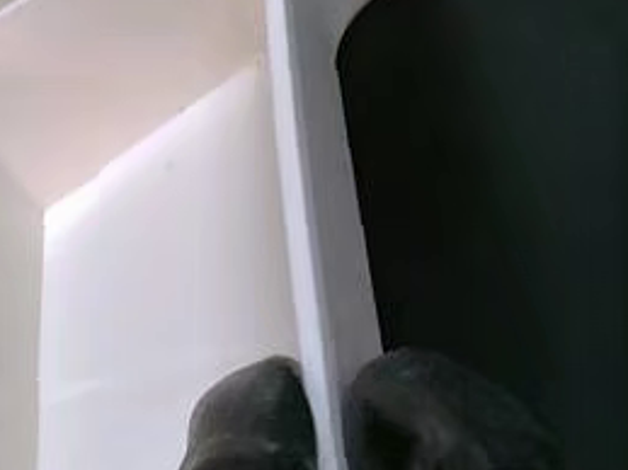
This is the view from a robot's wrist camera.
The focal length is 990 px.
I'd like the distance from the camera to the point at (15, 357). (Unit: centimeters)
~15.8 cm
I'd like the distance from the camera to the point at (621, 379). (Unit: centimeters)
~12.4 cm
I'd like the distance from the camera to the point at (44, 417). (Unit: centimeters)
~15.5 cm
I'd like the distance from the camera to the point at (207, 107). (Unit: centimeters)
~17.4 cm
I'd like the distance from the camera to the point at (112, 170). (Unit: centimeters)
~17.8 cm
